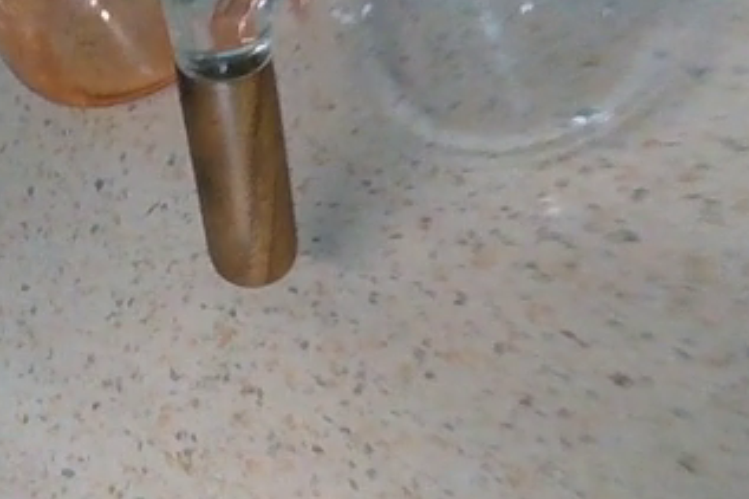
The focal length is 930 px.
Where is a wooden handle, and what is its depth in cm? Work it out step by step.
Pixel: (232, 117)
Endpoints: (196, 182), (287, 169)
Size in the image = √((287 − 196)² + (182 − 169)²) = 92 px
Real size ≈ 2.0 cm
Depth = focal length × real size ÷ size in the image = 930 × 2.0 ÷ 92 = 20.2 cm
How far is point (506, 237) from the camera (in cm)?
24.4
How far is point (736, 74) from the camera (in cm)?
24.0
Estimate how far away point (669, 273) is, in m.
0.225
